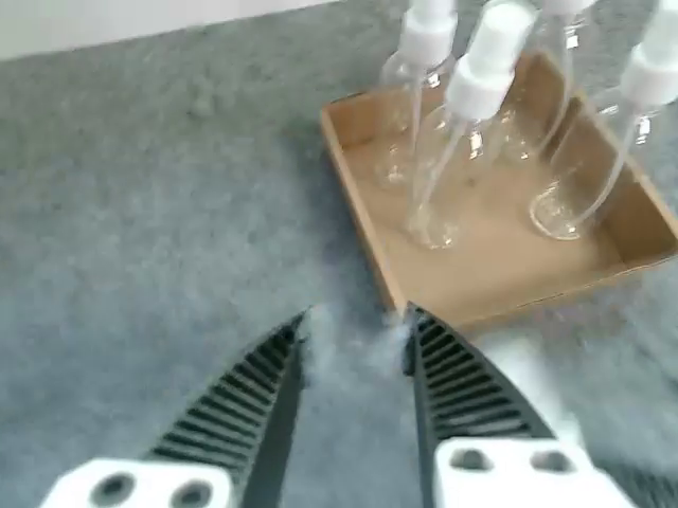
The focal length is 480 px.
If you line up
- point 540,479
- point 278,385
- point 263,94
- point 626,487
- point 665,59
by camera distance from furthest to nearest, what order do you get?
1. point 263,94
2. point 626,487
3. point 665,59
4. point 278,385
5. point 540,479

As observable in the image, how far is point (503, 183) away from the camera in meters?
0.298

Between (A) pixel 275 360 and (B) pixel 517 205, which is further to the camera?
(B) pixel 517 205

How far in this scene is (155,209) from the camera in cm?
30.6

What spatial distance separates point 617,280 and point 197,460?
0.842ft

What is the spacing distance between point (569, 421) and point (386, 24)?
29.4cm

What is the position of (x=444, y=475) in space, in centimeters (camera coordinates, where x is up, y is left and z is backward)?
(-3.4, -1.6, -7.4)

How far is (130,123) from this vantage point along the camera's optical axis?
1.104ft

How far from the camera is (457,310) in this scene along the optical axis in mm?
266

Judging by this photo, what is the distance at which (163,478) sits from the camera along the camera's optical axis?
0.247ft

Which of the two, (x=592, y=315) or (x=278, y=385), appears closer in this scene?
(x=278, y=385)

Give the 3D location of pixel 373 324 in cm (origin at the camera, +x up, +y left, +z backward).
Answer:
(-3.9, -2.0, -26.7)

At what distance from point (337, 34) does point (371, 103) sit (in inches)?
4.12

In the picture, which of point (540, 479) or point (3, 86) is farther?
point (3, 86)

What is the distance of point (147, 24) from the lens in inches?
14.63

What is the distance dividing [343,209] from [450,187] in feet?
0.223

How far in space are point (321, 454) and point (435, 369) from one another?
0.156m

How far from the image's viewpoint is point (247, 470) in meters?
0.080

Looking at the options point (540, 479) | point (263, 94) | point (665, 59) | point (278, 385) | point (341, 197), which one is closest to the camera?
point (540, 479)

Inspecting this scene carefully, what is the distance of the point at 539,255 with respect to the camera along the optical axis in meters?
0.277

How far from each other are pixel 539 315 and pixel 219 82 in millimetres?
266

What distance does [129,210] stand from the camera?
1.007 ft

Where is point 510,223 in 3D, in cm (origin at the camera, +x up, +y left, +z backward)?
(1.8, -10.3, -28.7)
